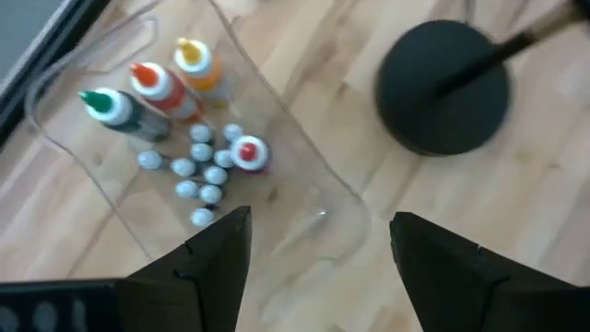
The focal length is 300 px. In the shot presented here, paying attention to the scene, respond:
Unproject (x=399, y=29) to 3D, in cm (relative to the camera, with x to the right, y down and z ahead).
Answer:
(12.2, -16.7, 35.3)

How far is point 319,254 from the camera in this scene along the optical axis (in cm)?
33.6

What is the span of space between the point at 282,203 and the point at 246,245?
0.241m

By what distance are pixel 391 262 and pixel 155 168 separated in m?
0.275

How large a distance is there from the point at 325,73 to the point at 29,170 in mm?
347

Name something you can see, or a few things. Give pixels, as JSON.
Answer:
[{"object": "clear plastic tray", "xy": [304, 185]}]

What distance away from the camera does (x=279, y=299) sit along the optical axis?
1.089 ft

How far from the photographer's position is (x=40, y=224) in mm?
323

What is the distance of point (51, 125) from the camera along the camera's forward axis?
1.079 feet

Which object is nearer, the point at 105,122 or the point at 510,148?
the point at 105,122

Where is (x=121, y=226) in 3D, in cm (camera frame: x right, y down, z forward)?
(-19.5, 6.4, 32.7)

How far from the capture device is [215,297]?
0.229ft

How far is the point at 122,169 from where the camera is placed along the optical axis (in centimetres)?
33.0

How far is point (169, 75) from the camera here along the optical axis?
0.246 meters

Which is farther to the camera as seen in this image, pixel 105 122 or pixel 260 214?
pixel 260 214

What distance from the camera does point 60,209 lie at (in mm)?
325

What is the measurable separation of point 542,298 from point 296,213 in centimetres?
29.2
